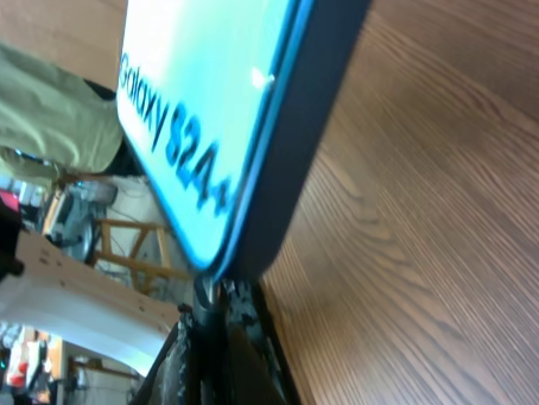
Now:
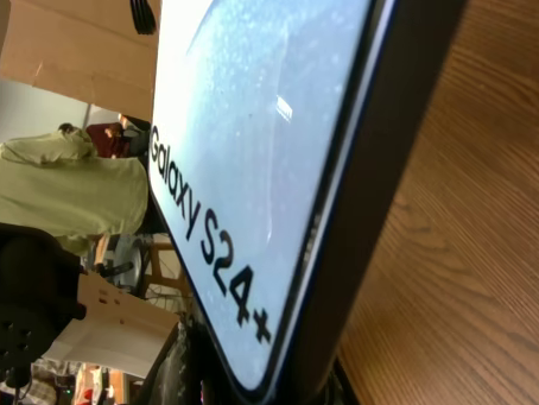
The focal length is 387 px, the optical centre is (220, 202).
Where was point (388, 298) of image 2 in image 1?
[333, 285]
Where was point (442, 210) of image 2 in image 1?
[391, 204]
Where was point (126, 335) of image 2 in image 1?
[66, 299]
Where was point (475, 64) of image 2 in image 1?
[438, 67]
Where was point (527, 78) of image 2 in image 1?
[482, 86]
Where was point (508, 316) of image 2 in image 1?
[440, 307]
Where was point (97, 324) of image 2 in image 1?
[35, 284]
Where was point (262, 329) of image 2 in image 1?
moved
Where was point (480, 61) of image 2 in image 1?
[442, 64]
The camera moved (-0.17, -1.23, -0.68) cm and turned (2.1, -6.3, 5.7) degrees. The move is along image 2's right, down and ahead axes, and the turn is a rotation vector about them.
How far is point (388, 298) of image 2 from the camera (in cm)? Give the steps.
Same point in image 1: (333, 285)
Lens distortion: small
Corrected for the turn = (333, 285) rotated by (-2.1, 6.3, -5.7) degrees = (391, 289)
Shift in y = 289 - 298 = -9 px, too small to triangulate
Estimated depth ≈ 43.8 cm
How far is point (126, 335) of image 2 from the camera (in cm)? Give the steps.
Same point in image 1: (66, 299)
Lens distortion: small
Corrected for the turn = (66, 299) rotated by (-2.1, 6.3, -5.7) degrees = (123, 323)
Shift in y = 323 - 335 = -12 px
Pixels from centre = 323 - 202 = 121 px
Depth = (focal length · move down - pixels from centre · move ahead) / shift = (387 · (-1.23) - 121 · (-0.68)) / (-12) = (-476.01 - (-82.28)) / (-12) = -393.73 / (-12) = 32.8 cm
